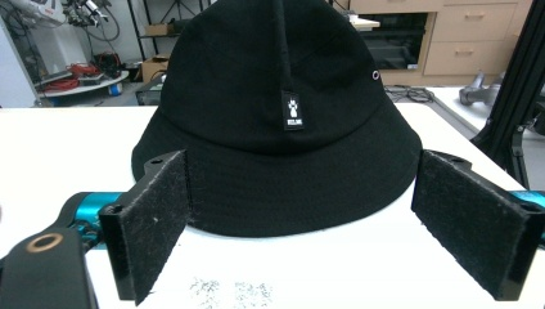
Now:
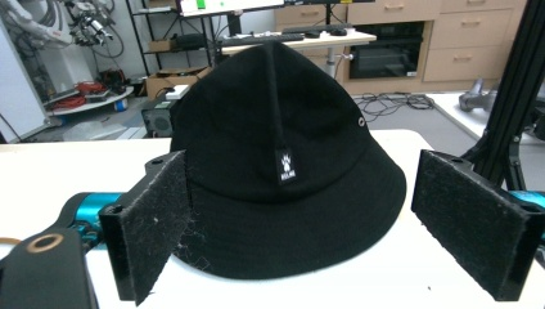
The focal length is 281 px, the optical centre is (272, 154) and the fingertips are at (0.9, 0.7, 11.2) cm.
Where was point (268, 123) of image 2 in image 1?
[273, 65]
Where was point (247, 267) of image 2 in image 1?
[246, 223]
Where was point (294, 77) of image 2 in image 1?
[304, 17]
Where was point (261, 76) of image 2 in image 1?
[267, 10]
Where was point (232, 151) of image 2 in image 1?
[231, 97]
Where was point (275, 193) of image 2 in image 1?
[280, 141]
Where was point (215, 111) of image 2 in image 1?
[213, 54]
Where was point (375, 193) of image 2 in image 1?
[390, 152]
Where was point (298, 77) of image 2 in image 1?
[309, 17]
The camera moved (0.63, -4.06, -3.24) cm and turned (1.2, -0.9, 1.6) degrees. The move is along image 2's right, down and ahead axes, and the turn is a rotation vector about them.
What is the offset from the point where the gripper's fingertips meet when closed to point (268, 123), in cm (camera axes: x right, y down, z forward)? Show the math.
Same point in image 1: (273, 65)
Lens distortion: small
Without the rotation = (273, 65) rotated by (-1.2, 0.9, -1.6) degrees = (275, 71)
Disparity in y = 71 - 123 = -52 px
Pixels from centre = 71 - 154 = -83 px
Depth = (focal length * move down - pixels from centre * move ahead) / disparity = (281 * (-4.06) - (-83) * (-3.24)) / (-52) = (-1140.86 - 268.92) / (-52) = -1409.78 / (-52) = 27.1 cm
Right of the camera = (x - centre x) * depth / focal length = (268 - 272) * 27.1 / 281 = -0.4 cm
Down from the camera = (y - centre y) * depth / focal length = (123 - 154) * 27.1 / 281 = -3.0 cm
Offset = (right, down, depth) - fingertips = (-0.4, -3.0, 27.1) - (0.9, 0.7, 11.2) = (-1.3, -3.7, 15.9) cm
Between the fingers? no
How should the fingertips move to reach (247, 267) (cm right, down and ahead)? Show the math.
Same point in image 1: (246, 223)
Lens distortion: small
Without the rotation = (246, 223) rotated by (-1.2, 0.9, -1.6) degrees = (252, 230)
Disparity in y = 230 - 267 = -37 px
Pixels from centre = 230 - 154 = 76 px
Depth = (focal length * move down - pixels from centre * move ahead) / disparity = (281 * (-4.06) - 76 * (-3.24)) / (-37) = (-1140.86 - (-246.24)) / (-37) = -894.62 / (-37) = 24.2 cm
Right of the camera = (x - centre x) * depth / focal length = (247 - 272) * 24.2 / 281 = -2.2 cm
Down from the camera = (y - centre y) * depth / focal length = (267 - 154) * 24.2 / 281 = 9.7 cm
Offset = (right, down, depth) - fingertips = (-2.2, 9.7, 24.2) - (0.9, 0.7, 11.2) = (-3.1, 9.0, 13.0) cm
Between the fingers? no
